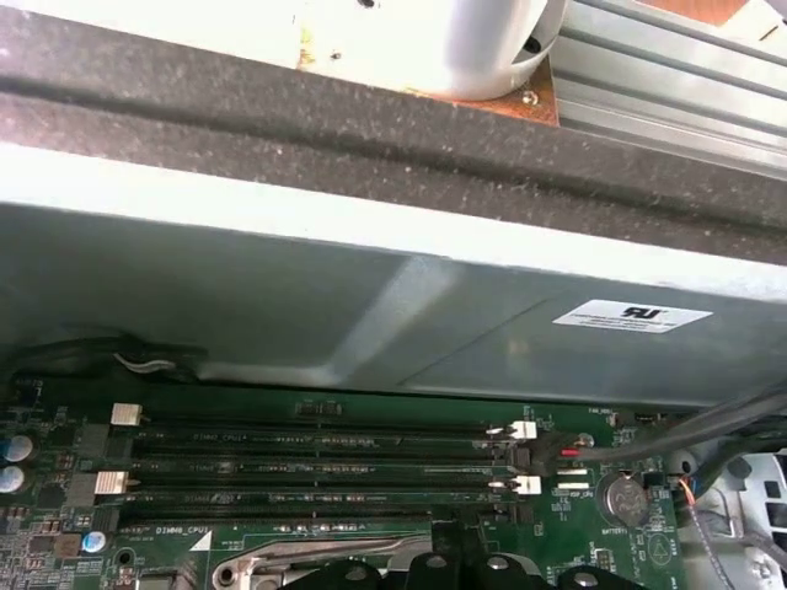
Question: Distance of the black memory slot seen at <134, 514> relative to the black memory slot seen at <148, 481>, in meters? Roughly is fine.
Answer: 0.01 metres.

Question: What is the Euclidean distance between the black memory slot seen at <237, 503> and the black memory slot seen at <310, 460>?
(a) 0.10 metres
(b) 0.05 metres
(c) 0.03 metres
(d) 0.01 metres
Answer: (c) 0.03 metres

